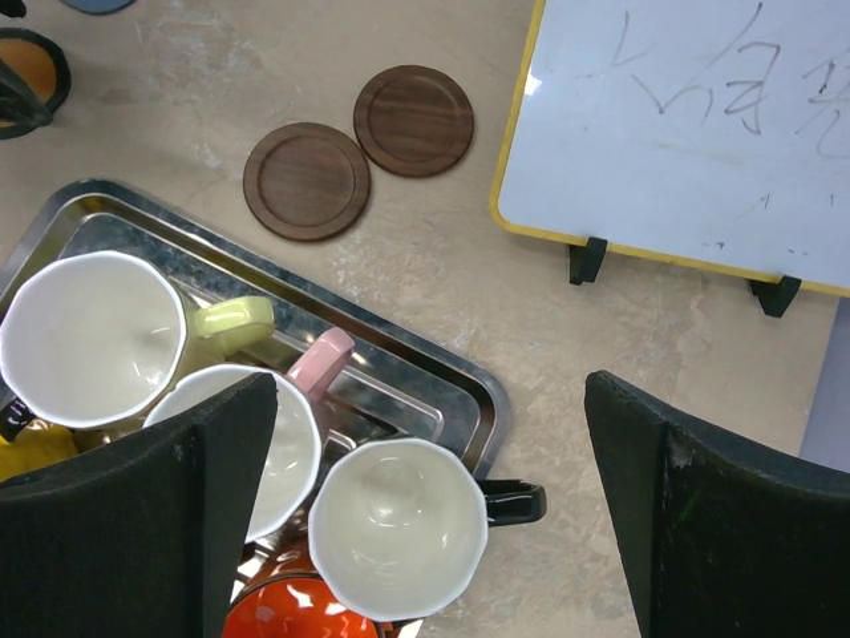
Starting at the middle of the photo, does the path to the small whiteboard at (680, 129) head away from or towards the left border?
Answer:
Away from.
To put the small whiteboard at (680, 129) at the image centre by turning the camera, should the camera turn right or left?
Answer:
Right.
